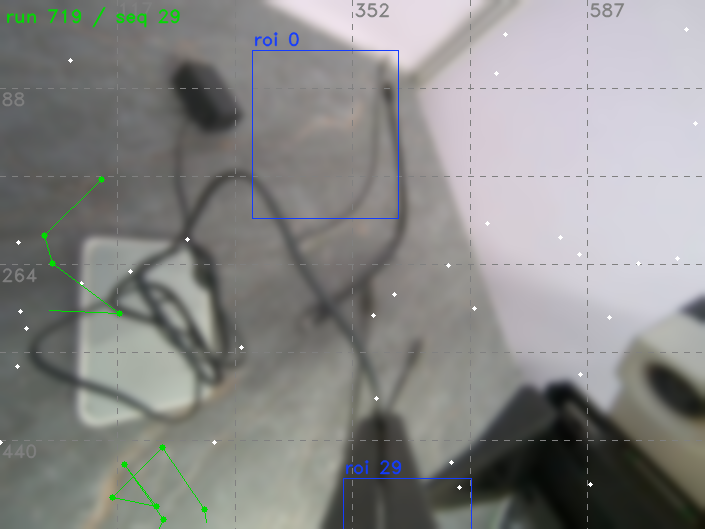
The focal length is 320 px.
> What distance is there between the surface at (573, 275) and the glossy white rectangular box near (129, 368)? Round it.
0.69 meters
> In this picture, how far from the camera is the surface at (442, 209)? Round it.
0.59 meters
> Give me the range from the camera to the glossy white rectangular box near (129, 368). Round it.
0.20 meters
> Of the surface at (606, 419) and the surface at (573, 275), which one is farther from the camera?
the surface at (573, 275)
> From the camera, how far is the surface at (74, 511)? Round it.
0.19 meters
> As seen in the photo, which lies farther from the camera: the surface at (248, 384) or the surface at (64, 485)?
the surface at (248, 384)
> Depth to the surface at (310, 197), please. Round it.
0.37 meters
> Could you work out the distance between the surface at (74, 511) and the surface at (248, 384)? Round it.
0.11 meters
